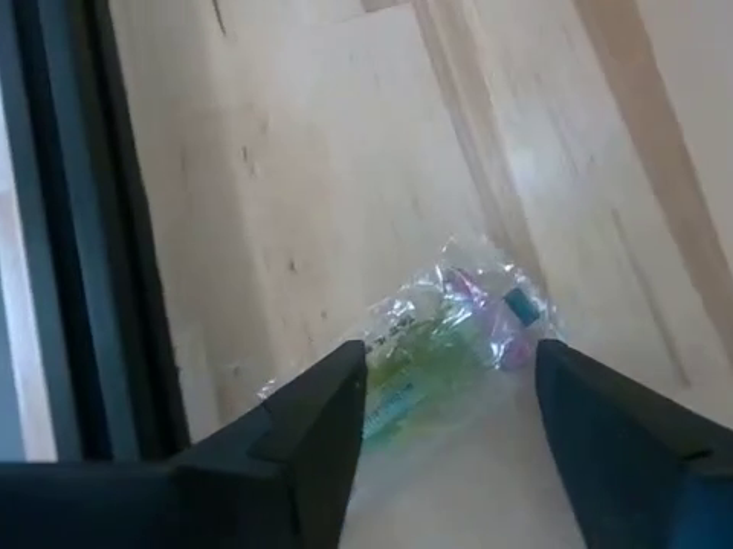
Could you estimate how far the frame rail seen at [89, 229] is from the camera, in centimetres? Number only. 13
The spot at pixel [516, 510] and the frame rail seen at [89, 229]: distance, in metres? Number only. 0.12
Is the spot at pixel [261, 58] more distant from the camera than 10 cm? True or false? True.
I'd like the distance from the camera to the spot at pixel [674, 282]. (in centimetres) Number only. 11
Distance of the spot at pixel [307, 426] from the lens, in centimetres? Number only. 7
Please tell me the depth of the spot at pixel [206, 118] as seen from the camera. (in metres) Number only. 0.14
